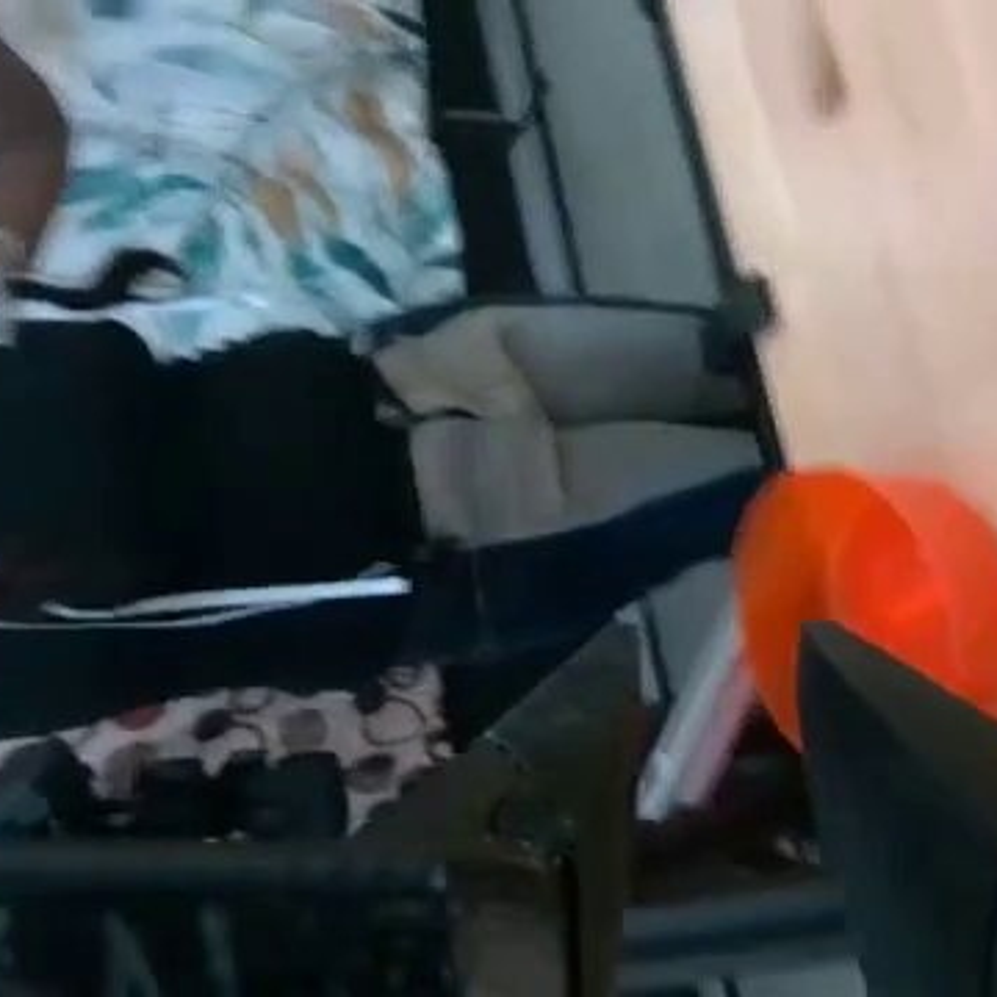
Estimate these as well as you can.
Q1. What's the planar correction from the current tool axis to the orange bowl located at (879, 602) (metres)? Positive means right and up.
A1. (0.089, -0.105)

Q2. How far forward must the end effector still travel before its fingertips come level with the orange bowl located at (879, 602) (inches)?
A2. 8.8

